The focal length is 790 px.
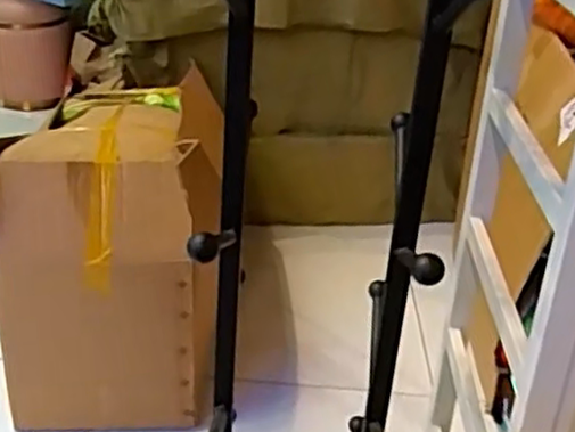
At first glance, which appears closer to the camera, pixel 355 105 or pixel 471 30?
pixel 471 30

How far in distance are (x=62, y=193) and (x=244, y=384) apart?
1.911ft

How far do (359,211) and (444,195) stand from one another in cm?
23.0

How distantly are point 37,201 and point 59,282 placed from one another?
14.6 cm

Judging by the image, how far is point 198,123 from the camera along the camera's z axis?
5.636 ft

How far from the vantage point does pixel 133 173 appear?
4.111ft

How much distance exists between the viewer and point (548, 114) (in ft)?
4.62

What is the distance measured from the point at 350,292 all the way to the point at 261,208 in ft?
1.13

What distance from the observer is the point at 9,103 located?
2.38 m

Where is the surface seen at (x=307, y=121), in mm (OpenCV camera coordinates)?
(45, -228, 1884)

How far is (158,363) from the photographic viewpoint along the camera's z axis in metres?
1.39

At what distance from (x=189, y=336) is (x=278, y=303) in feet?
1.71

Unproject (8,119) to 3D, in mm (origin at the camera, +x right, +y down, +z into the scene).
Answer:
(-855, -296, 2341)

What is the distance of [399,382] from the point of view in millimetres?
1547

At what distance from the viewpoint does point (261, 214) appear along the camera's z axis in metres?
2.04

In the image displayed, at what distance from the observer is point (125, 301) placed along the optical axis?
132.3 cm

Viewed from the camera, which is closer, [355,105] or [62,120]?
[62,120]

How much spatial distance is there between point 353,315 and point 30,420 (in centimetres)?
73.2

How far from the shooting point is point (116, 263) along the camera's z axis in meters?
1.28

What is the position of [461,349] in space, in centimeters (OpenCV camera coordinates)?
(21.3, 16.3, 101.5)
